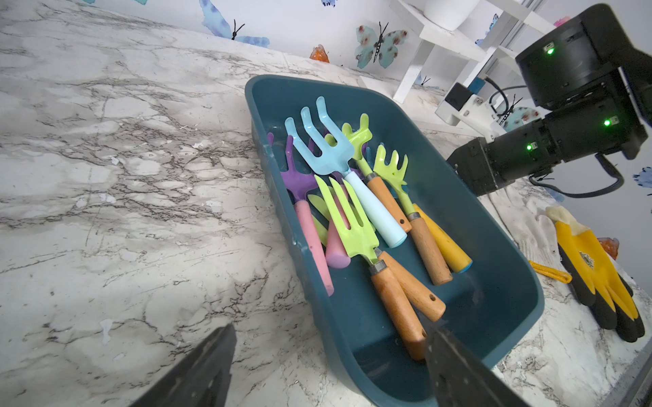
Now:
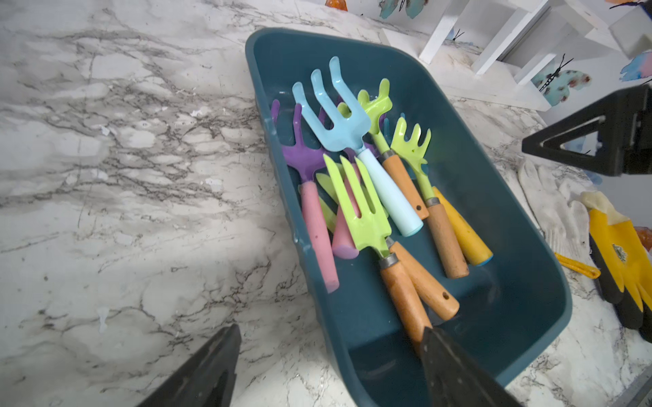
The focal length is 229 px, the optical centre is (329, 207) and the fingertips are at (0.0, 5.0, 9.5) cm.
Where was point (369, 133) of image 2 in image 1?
[354, 158]
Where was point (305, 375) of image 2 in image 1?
[304, 381]
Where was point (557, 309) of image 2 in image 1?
[531, 303]
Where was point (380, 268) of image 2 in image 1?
[371, 274]
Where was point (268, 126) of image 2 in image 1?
[267, 149]
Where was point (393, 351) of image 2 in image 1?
[386, 354]
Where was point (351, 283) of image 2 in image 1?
[345, 291]
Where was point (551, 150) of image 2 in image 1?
[512, 169]
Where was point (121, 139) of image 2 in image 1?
[129, 167]
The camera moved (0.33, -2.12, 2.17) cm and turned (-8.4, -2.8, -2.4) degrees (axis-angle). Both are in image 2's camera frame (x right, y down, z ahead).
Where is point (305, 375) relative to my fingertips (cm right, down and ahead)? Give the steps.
Same point in image 1: (304, 381)
Lens distortion: small
With the camera's turn undone = (304, 381) rotated by (8.4, 2.8, 2.4) degrees = (311, 332)
Disparity in y = 332 - 375 = -43 px
Pixels from centre = 332 - 207 = 125 px
Depth = (focal length * move down - pixels from centre * move ahead) / disparity = (229 * (-2.12) - 125 * 2.17) / (-43) = (-485.48 - 271.25) / (-43) = -756.73 / (-43) = 17.6 cm
Right of the camera: about -1.8 cm
Down from the camera: about 12.2 cm
Offset = (right, down, depth) - fingertips = (-1.8, 12.2, 17.6) - (0.0, 5.0, 9.5) = (-1.8, 7.2, 8.1) cm
Is that point where the fingertips would close? no
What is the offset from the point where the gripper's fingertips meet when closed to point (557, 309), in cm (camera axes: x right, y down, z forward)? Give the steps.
Same point in image 1: (531, 303)
Lens distortion: small
With the camera's turn undone = (531, 303) rotated by (8.4, 2.8, 2.4) degrees = (537, 277)
Disparity in y = 277 - 309 = -32 px
Pixels from centre = 277 - 207 = 70 px
Depth = (focal length * move down - pixels from centre * move ahead) / disparity = (229 * (-2.12) - 70 * 2.17) / (-32) = (-485.48 - 151.9) / (-32) = -637.38 / (-32) = 19.9 cm
Right of the camera: about 19.9 cm
Down from the camera: about 8.4 cm
Offset = (right, down, depth) - fingertips = (19.9, 8.4, 19.9) - (0.0, 5.0, 9.5) = (19.9, 3.4, 10.4) cm
Is that point where the fingertips would close? no
